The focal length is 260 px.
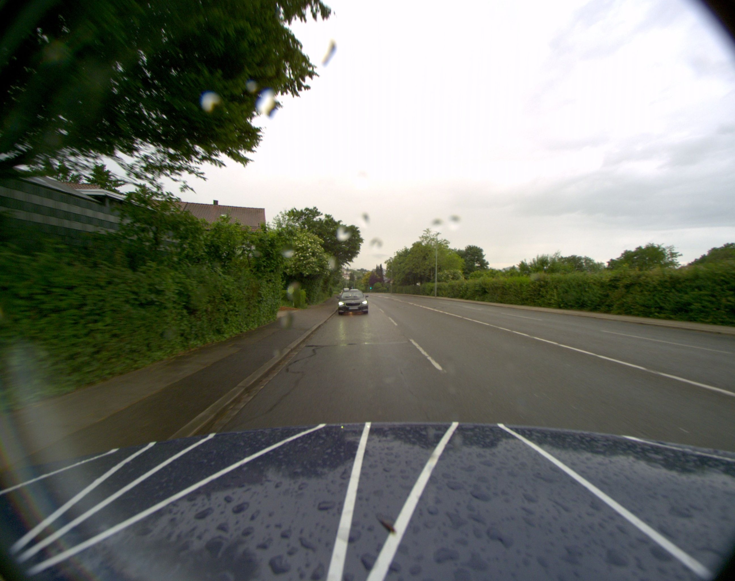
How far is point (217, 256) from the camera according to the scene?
9.34 m

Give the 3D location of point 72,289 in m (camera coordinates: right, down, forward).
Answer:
(-4.04, -0.05, 3.51)

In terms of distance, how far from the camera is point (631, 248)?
69288 mm

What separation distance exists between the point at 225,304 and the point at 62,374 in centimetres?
433

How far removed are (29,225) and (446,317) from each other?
1328 cm

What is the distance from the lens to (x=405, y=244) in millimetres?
78690

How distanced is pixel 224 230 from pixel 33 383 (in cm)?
666

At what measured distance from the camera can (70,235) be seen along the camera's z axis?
255 inches

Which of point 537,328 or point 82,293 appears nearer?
point 82,293

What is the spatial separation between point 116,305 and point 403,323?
8.87 meters

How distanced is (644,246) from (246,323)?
319ft

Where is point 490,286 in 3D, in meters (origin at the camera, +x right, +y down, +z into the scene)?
(12.50, -0.71, 26.58)

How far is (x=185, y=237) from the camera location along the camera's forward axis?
667cm

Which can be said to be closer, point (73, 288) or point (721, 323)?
point (73, 288)

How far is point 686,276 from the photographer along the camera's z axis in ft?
35.5

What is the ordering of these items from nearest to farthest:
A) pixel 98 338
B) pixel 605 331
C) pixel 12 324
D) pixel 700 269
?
pixel 12 324 < pixel 98 338 < pixel 605 331 < pixel 700 269

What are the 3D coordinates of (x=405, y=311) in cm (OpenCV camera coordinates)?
(219, 112, 1560)

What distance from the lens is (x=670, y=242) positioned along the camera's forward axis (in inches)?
2593

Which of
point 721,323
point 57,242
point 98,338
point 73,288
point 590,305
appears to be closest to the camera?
point 73,288

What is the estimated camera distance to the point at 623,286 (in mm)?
13361

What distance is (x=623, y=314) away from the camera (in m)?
12.8

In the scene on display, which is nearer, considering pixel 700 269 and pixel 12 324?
pixel 12 324

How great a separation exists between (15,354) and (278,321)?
373 inches
